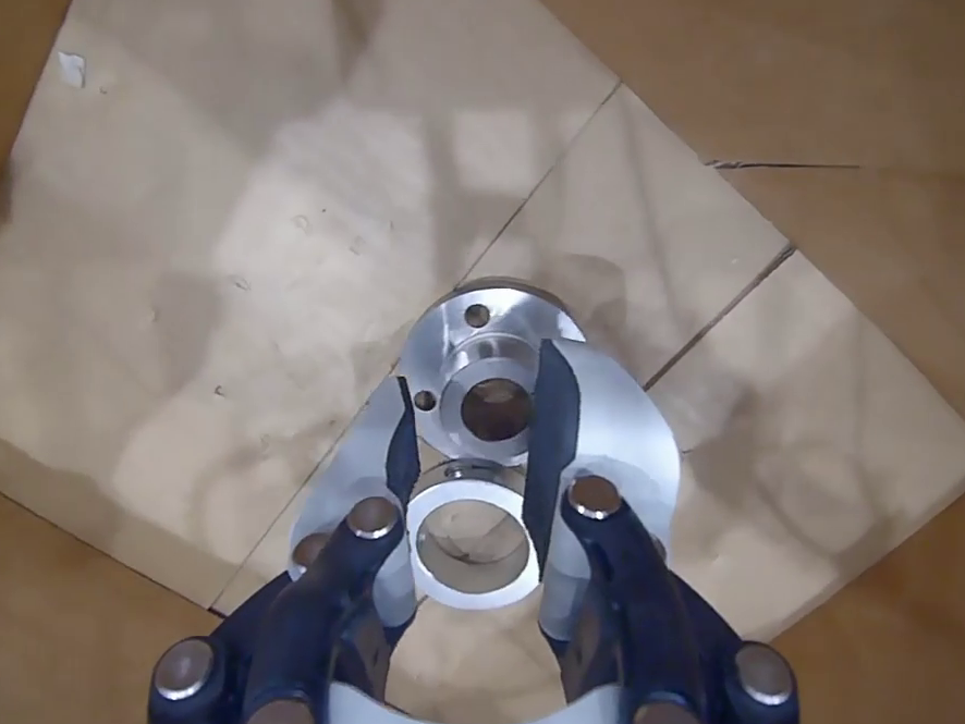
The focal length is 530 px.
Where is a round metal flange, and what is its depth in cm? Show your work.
Position in the image: (469, 363)
Edge pixels: (440, 452), (521, 285)
Size in the image = sqrt((521 - 440)^2 + (452 - 285)^2) = 186 px
Real size ≈ 4.9 cm
Depth = focal length * real size / size in the image = 530 * 4.9 / 186 = 14.0 cm
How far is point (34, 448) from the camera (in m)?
0.17
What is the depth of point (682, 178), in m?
0.14
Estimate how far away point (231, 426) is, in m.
0.17
